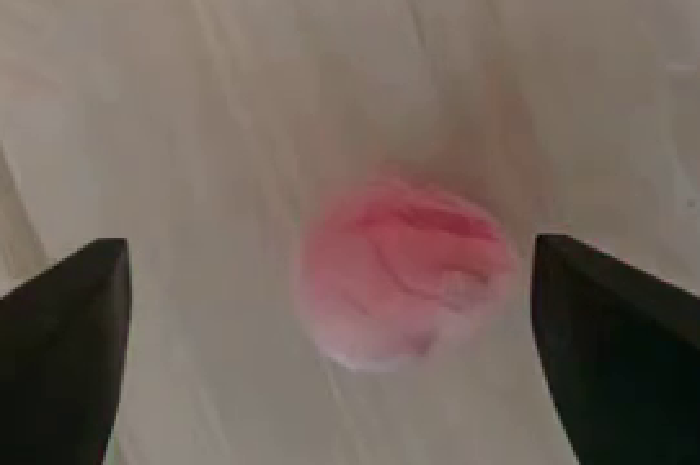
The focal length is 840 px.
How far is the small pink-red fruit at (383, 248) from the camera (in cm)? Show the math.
True size ≈ 2.6 cm
Edges: (345, 192), (444, 337)
Size in the image = √((444 - 345)² + (337 - 192)²) = 176 px
Distance = focal length × true size / size in the image = 840 × 2.6 / 176 = 12.4 cm
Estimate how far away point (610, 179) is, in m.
0.128
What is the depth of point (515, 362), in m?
0.139
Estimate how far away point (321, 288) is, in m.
0.121
